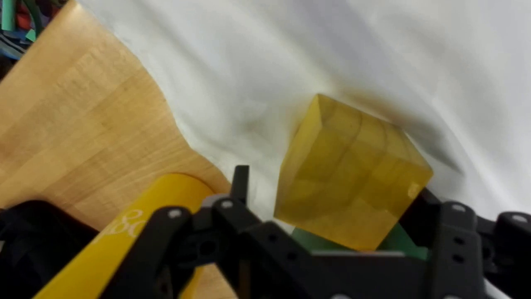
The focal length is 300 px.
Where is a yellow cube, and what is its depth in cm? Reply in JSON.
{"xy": [353, 170], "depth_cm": 12.1}
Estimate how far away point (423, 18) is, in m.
0.133
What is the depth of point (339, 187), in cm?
12.5
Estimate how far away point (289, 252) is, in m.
0.086
